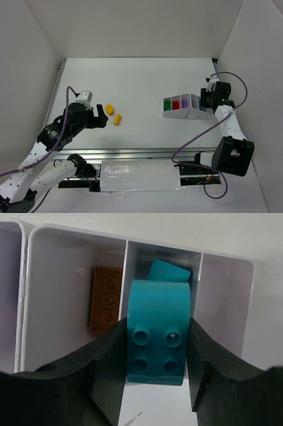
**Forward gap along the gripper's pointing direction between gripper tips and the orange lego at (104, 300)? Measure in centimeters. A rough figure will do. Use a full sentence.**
For the fingertips to be even with the orange lego at (104, 300), the arm must advance 7 centimetres.

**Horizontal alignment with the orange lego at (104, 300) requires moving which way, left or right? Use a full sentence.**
To grasp the orange lego at (104, 300), the jaws have to slide left.

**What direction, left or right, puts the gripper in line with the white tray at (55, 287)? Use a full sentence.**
To grasp the white tray at (55, 287), the jaws have to slide left.

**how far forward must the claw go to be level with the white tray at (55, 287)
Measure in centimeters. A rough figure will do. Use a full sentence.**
Along where the gripper points, the separation between its tips and the white tray at (55, 287) is 2 centimetres.

